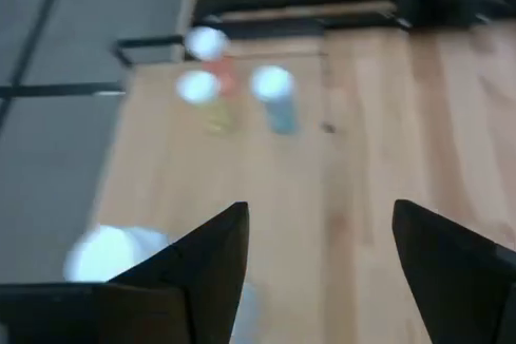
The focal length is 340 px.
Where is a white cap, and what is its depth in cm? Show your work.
Location: (207, 39)
Edges: (188, 34), (223, 52)
Apparent span = √((223 − 188)² + (52 − 34)²) = 39 px
Actual span ≈ 3.2 cm
Distance from the camera = focal length × actual span / apparent span = 340 × 3.2 / 39 = 27.9 cm
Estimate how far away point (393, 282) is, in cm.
37.3
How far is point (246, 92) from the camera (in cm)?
32.1
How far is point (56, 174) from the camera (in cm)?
146.9
